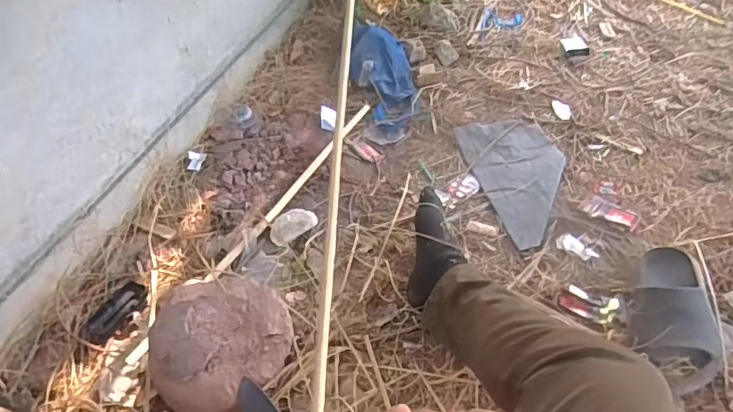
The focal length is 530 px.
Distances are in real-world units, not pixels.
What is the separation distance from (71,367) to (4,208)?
0.271 m

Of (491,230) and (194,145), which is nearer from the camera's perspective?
(491,230)

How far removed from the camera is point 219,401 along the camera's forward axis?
0.752m

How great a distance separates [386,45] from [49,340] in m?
1.000

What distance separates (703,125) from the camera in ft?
3.805

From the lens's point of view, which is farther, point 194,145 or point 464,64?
point 464,64

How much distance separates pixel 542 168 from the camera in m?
1.125

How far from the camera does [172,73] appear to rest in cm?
109.0

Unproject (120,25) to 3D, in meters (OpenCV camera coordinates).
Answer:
(-0.429, -0.315, 0.926)

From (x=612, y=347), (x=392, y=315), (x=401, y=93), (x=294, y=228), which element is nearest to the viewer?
(x=612, y=347)

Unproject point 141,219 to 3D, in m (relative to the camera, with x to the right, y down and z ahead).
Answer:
(-0.446, 0.027, 1.051)

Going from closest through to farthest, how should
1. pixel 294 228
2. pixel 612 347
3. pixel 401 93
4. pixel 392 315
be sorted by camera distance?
pixel 612 347 < pixel 392 315 < pixel 294 228 < pixel 401 93

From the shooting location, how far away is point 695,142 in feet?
3.680

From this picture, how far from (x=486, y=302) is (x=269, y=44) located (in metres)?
0.989

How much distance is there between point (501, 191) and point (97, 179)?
77.7 centimetres

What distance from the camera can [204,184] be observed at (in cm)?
113.3

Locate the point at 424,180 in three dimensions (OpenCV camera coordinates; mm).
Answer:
(126, -56, 1149)

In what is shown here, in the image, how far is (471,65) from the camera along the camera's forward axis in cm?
142.1

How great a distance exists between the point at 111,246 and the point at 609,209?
37.38 inches

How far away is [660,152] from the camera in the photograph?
44.26 inches

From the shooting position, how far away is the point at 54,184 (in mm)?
873

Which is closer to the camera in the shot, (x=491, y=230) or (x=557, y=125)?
(x=491, y=230)

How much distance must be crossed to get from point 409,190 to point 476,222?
158 millimetres
